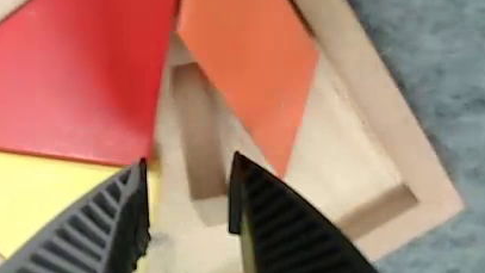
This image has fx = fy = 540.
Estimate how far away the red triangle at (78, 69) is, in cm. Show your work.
Physical span ≈ 4.9 cm
Edges: (28, 2), (143, 156)
Span in the image = √((143 − 28)² + (156 − 2)²) = 192 px
Distance = focal length × physical span / span in the image = 540 × 4.9 / 192 = 13.8 cm
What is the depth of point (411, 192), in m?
0.160
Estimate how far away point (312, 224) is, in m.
0.103
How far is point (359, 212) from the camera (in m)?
0.165
